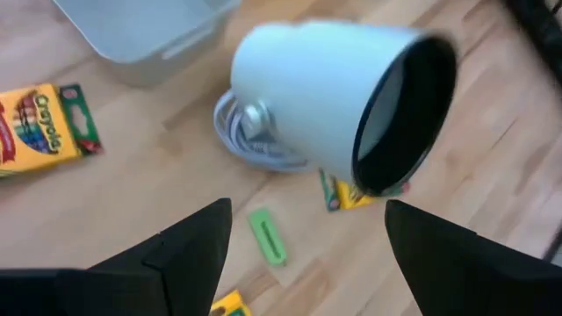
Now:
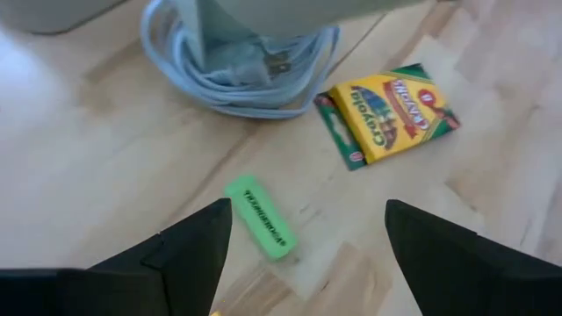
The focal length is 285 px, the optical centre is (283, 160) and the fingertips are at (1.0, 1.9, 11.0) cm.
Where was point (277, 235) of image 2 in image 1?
[275, 250]
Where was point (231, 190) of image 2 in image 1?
[252, 219]
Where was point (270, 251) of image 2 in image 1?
[270, 259]
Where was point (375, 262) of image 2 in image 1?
[330, 271]
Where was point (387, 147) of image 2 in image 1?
[355, 202]
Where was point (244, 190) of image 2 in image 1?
[261, 220]
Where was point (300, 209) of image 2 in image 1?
[292, 234]
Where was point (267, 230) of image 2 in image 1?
[270, 246]
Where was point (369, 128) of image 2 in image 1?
[347, 187]
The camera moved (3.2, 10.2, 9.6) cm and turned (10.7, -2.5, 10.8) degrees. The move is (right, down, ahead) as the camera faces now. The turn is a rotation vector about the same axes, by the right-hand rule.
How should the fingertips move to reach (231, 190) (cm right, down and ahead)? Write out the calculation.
In image 1: (252, 219)
Lens distortion: small
Corrected for the turn = (252, 219) rotated by (-10.7, 2.5, -10.8) degrees = (280, 281)
Disparity in y = 281 - 190 = 91 px
Pixels from centre = 281 - 160 = 121 px
Depth = (focal length * move down - pixels from centre * move ahead) / disparity = (285 * 10.2 - 121 * 9.6) / 91 = (2907 - 1161.6) / 91 = 1745.4 / 91 = 19.2 cm
Right of the camera = (x - centre x) * depth / focal length = (231 - 283) * 19.2 / 285 = -3.5 cm
Down from the camera = (y - centre y) * depth / focal length = (190 - 160) * 19.2 / 285 = 2.0 cm
From the fingertips = (right, down, depth) - fingertips = (-3.5, 2.0, 19.2) - (1.0, 1.9, 11.0) = (-4.5, 0.1, 8.2) cm
Between the fingers? no
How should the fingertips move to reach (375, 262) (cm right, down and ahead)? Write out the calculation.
In image 1: (330, 271)
Lens distortion: small
Corrected for the turn = (330, 271) rotated by (-10.7, 2.5, -10.8) degrees = (375, 325)
Disparity in y = 325 - 262 = 63 px
Pixels from centre = 325 - 160 = 165 px
Depth = (focal length * move down - pixels from centre * move ahead) / disparity = (285 * 10.2 - 165 * 9.6) / 63 = (2907 - 1584) / 63 = 1323 / 63 = 21.0 cm
Right of the camera = (x - centre x) * depth / focal length = (375 - 283) * 21.0 / 285 = 6.8 cm
Down from the camera = (y - centre y) * depth / focal length = (262 - 160) * 21.0 / 285 = 7.5 cm
From the fingertips = (right, down, depth) - fingertips = (6.8, 7.5, 21.0) - (1.0, 1.9, 11.0) = (5.8, 5.6, 10.0) cm
Between the fingers? no
